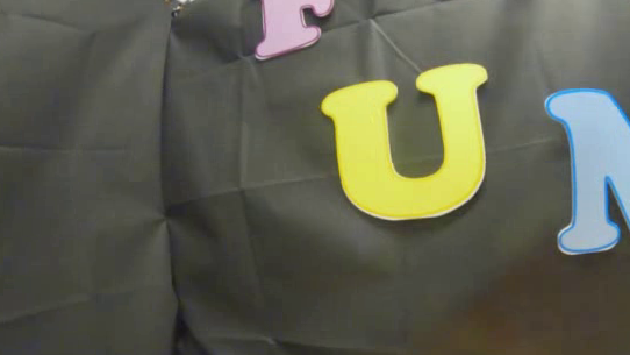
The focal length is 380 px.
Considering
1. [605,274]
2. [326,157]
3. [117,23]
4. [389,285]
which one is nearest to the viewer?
[605,274]

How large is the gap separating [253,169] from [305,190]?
6.10 inches

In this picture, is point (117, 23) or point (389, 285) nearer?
point (389, 285)

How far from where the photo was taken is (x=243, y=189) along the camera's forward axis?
89.0 centimetres

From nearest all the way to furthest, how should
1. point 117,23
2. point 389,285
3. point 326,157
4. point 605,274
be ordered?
1. point 605,274
2. point 389,285
3. point 326,157
4. point 117,23

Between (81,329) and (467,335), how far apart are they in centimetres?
86.3

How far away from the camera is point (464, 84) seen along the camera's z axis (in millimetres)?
679

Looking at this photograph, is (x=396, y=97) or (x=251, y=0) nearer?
(x=396, y=97)

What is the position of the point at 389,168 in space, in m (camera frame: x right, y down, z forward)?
(0.146, -0.023, 0.725)

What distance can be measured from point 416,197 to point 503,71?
342mm

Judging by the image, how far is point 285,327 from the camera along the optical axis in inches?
30.97

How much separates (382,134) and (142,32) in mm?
916

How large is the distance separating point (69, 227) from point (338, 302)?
675 millimetres

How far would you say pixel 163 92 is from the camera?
3.644ft

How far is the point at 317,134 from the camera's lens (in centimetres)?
81.4

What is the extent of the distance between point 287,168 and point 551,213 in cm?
55.8

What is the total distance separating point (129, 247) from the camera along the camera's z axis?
88.8cm

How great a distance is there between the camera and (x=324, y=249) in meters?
0.77

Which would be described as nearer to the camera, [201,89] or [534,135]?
[534,135]

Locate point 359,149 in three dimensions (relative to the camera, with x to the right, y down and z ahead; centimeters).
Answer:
(9.0, -6.6, 76.0)

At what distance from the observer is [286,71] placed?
2.899 feet

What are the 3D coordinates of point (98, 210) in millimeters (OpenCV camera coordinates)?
(-558, 61, 838)

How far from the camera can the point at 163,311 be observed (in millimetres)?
908
